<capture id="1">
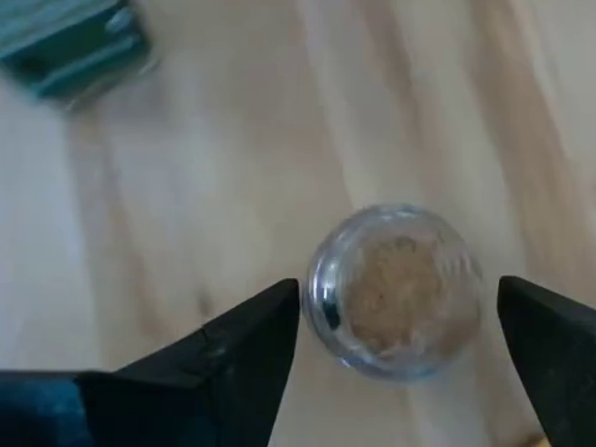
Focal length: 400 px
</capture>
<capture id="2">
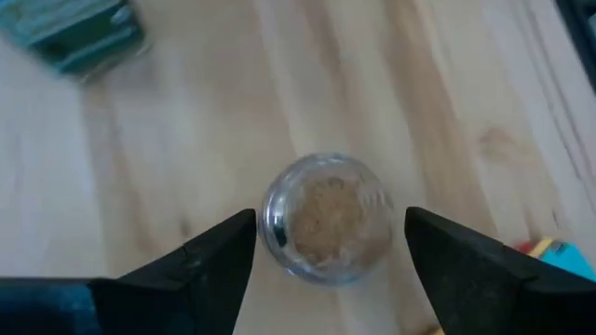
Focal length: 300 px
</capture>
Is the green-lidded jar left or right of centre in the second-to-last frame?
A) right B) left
B) left
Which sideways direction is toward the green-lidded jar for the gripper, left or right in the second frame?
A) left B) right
A) left
